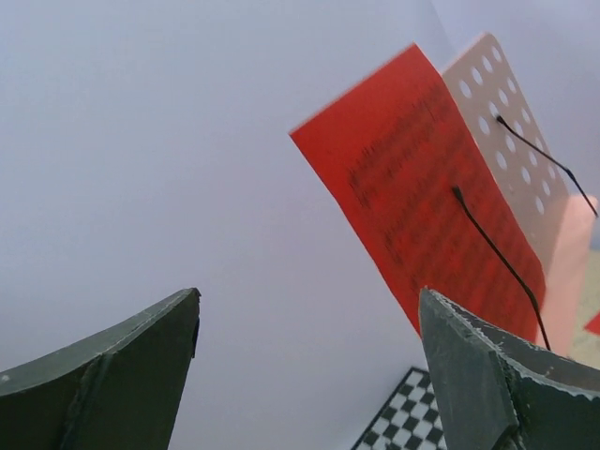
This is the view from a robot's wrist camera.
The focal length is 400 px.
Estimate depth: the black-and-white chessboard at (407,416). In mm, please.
Around 902 mm.
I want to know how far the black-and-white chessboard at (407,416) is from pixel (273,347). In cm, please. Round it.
Around 35 cm.
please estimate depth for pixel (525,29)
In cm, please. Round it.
Around 83 cm.
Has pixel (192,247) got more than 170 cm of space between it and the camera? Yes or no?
No.
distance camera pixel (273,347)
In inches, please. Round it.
Around 35 in.
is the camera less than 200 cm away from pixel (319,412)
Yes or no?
Yes.
